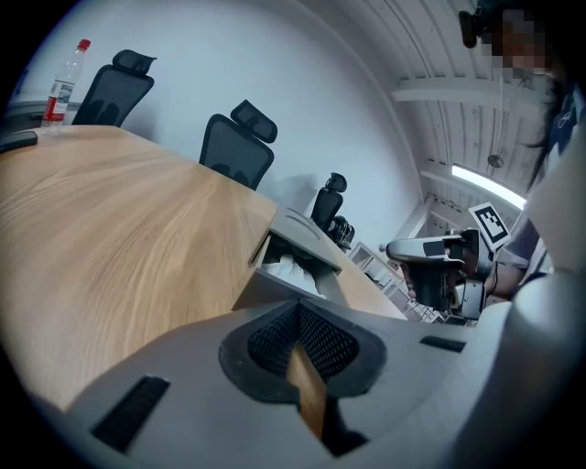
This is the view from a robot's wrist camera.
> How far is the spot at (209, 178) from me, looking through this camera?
41.0 cm
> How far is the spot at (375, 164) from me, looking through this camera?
177.6 cm
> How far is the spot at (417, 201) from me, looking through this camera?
285.4 cm
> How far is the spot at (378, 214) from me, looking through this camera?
240.2 cm
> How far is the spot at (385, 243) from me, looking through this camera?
307.5 cm
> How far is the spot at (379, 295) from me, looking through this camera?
40.1 cm
